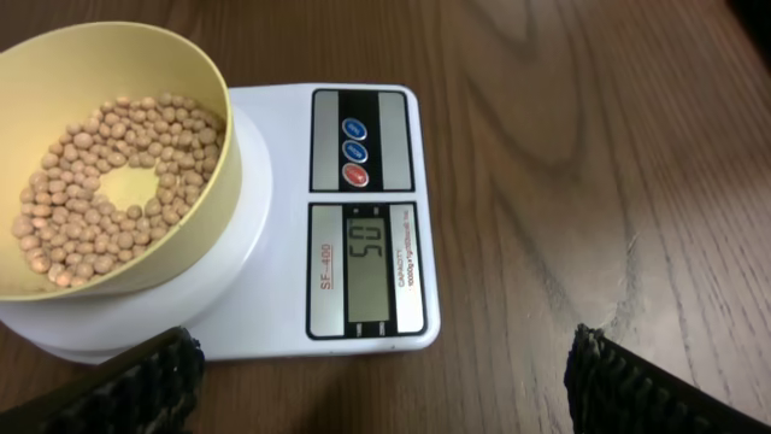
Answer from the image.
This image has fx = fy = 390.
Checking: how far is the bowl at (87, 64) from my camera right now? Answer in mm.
~179 millimetres

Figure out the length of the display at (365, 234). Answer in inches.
~2.0 inches

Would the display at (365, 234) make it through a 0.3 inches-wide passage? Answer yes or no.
no

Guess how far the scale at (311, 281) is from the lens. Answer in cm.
~18.6 centimetres

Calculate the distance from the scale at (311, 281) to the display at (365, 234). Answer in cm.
~3.5 centimetres

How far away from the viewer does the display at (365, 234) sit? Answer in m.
~0.198 metres

